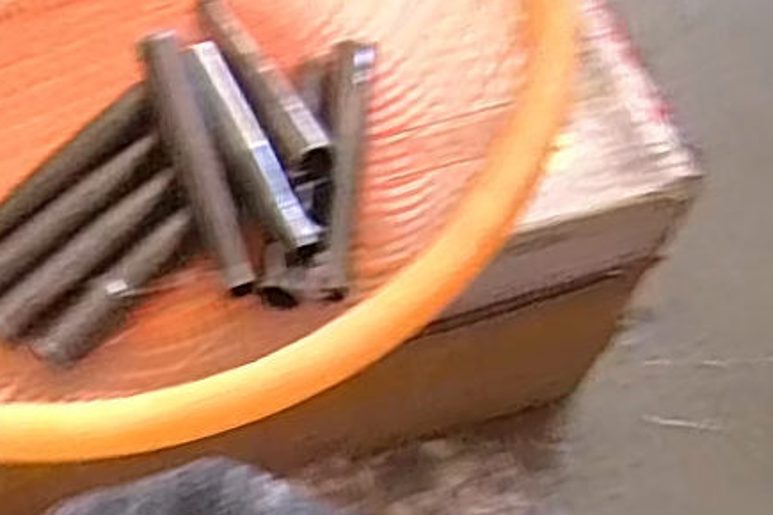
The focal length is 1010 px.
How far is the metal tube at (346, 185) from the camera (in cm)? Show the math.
Opposite edges: (353, 40), (325, 298)
Real size ≈ 13.2 cm
Size in pixels = √((353 - 325)² + (298 - 40)²) = 260 px
Depth = focal length × real size / size in pixels = 1010 × 13.2 / 260 = 51.3 cm
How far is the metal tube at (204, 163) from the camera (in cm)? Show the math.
Opposite edges: (155, 34), (239, 296)
Real size ≈ 13.5 cm
Size in pixels = √((239 - 155)² + (296 - 34)²) = 275 px
Depth = focal length × real size / size in pixels = 1010 × 13.5 / 275 = 49.6 cm
